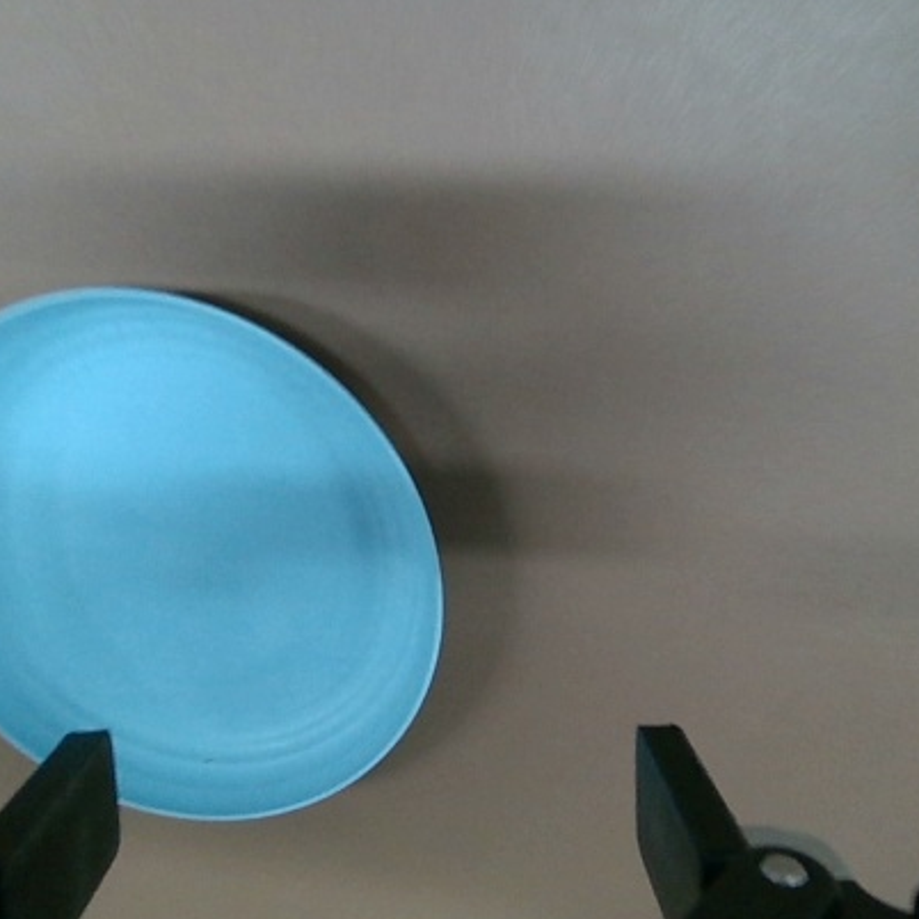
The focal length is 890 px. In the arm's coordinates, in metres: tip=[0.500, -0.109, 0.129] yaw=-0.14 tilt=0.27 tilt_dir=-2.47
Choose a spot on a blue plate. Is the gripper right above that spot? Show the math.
Blue plate: at (161, 538)
Where the gripper would land: (480, 471)
Gap right in the picture ~ -0.116 m
Gap up in the picture ~ -0.034 m
Picture right, in the arm's axes = (cos(yaw), sin(yaw)) = (cos(-0.14), sin(-0.14)) = (0.990, -0.140)
Picture up, in the arm's axes = (-sin(yaw), cos(yaw)) = (0.140, 0.990)
Move = gap right * picture right + gap up * picture up = -0.116 * (0.990, -0.140) + (-0.034) * (0.140, 0.990) = (-0.120, -0.017) m
Goal = tip + move = (0.500, -0.109) + (-0.120, -0.017) = (0.380, -0.126) m
Length of the move = sqrt((-0.120)**2 + (-0.017)**2) = 0.121 m
Lined up (within 0.02 m)? 0.121 >= 0.02, so no
